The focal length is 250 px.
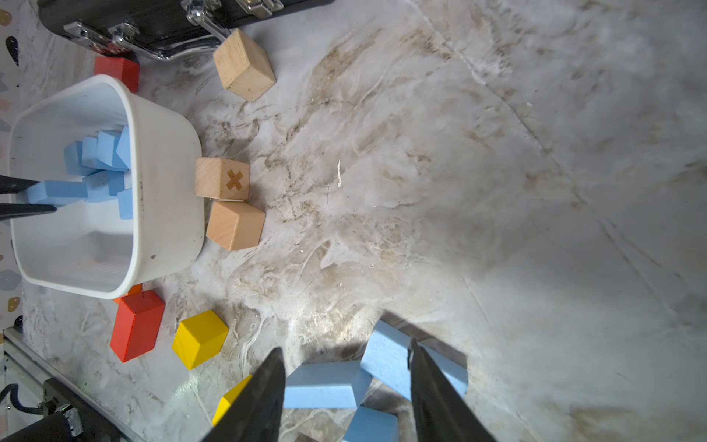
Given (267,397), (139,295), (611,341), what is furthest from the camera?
(139,295)

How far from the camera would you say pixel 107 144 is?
250 mm

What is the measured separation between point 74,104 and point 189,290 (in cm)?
19.0

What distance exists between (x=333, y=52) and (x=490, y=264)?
0.172 m

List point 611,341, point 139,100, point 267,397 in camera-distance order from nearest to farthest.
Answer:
point 267,397 → point 611,341 → point 139,100

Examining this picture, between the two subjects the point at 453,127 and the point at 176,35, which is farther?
the point at 176,35

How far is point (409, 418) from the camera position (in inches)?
6.66

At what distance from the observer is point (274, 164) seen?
207 mm

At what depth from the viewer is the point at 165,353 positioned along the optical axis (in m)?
0.276

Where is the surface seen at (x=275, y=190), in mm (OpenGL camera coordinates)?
(-61, 23, -208)

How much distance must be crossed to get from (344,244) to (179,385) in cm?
24.8

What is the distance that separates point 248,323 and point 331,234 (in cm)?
11.6

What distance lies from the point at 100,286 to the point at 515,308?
0.314 m

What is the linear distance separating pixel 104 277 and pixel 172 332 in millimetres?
82

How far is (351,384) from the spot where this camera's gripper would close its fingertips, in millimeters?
76

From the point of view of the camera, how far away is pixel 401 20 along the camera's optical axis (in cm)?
16.3

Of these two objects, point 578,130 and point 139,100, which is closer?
point 578,130

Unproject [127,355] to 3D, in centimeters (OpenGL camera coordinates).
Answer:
(-23.2, -13.5, -26.1)

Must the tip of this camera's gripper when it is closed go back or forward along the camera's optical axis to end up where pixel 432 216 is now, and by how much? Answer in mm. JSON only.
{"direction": "forward", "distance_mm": 63}

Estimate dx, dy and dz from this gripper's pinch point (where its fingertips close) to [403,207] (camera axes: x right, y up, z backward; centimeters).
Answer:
(3.6, 5.8, -7.0)

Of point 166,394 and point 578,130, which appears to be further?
point 166,394

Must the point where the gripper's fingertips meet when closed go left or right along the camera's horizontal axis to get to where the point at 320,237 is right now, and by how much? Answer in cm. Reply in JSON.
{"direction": "left", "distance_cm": 2.2}

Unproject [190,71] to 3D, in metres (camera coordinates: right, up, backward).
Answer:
(-0.156, 0.137, -0.245)

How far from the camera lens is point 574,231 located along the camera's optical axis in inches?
5.13

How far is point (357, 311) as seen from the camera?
182 millimetres

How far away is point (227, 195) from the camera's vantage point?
7.84 inches

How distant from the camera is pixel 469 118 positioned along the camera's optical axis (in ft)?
0.487
